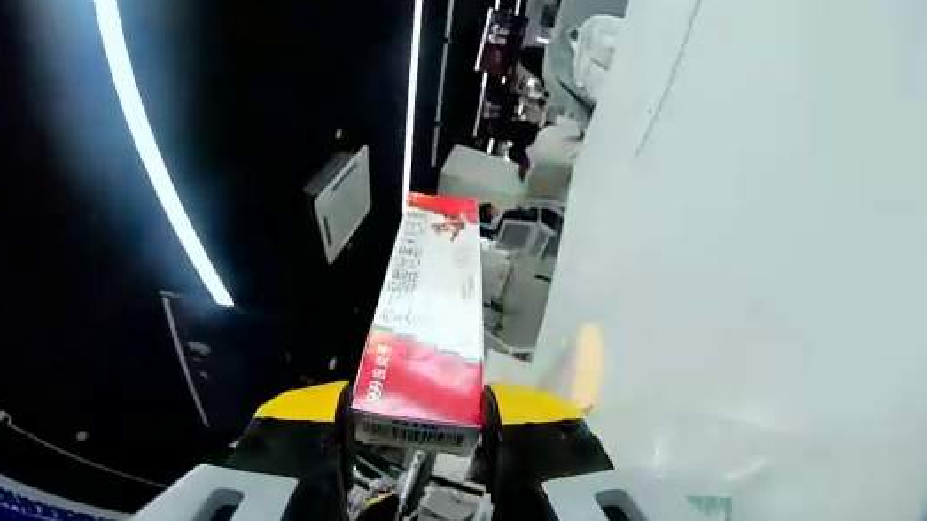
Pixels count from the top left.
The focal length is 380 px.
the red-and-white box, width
3.9cm

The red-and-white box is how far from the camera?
10.7cm

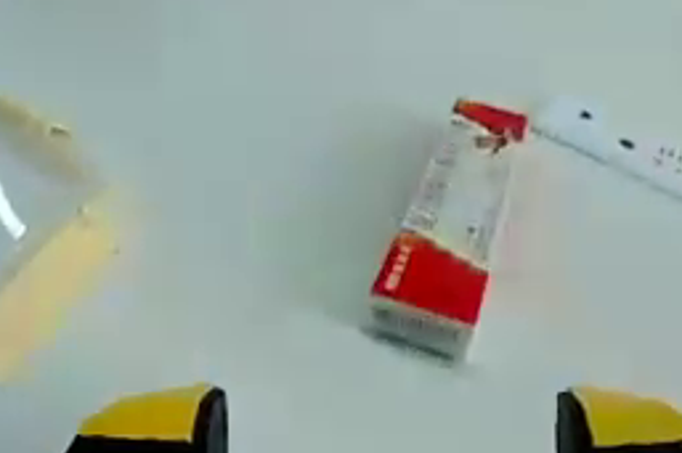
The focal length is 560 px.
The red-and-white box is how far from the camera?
19.5cm

